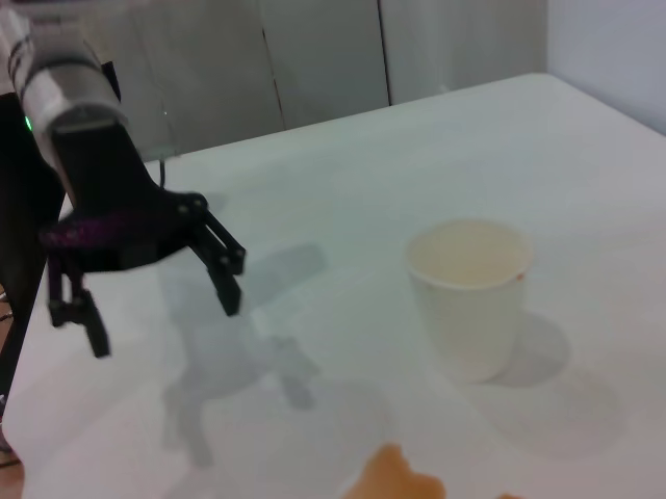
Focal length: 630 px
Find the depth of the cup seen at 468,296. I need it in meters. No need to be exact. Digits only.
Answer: 0.36
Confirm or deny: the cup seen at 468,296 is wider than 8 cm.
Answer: No.
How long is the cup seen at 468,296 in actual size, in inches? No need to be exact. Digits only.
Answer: 4
